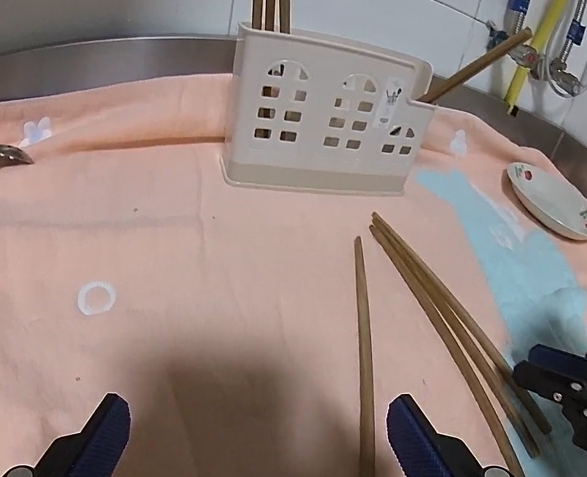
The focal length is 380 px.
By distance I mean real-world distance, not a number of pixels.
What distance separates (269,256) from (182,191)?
104mm

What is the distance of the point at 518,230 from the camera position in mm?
420

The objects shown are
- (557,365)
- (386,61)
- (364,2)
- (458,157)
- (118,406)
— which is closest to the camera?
(118,406)

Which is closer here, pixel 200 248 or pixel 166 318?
pixel 166 318

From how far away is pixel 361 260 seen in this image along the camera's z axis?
11.42 inches

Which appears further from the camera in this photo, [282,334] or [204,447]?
[282,334]

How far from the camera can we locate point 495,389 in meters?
0.216

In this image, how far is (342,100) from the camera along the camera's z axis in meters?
0.306

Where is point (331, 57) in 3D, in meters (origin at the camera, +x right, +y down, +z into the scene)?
(0.033, -0.147, 0.277)

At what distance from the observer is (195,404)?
171 mm

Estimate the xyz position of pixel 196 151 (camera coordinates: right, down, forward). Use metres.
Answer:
(-0.098, -0.093, 0.377)

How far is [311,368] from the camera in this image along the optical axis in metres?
0.204

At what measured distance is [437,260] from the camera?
32.0cm

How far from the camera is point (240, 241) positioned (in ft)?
0.913

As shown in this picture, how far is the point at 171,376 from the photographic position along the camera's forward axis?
18.0cm

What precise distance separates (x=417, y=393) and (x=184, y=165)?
11.16 inches

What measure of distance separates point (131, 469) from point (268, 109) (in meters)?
0.275

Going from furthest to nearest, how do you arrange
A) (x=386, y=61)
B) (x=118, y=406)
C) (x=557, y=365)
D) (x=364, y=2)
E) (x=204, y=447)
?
(x=364, y=2) → (x=386, y=61) → (x=557, y=365) → (x=204, y=447) → (x=118, y=406)

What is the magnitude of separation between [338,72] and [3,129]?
35.3cm

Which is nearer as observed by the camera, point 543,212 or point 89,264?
point 89,264

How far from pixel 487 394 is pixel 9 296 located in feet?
1.061

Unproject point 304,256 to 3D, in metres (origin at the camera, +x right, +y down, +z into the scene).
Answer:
(0.008, 0.013, 0.280)

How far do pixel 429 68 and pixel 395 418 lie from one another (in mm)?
361
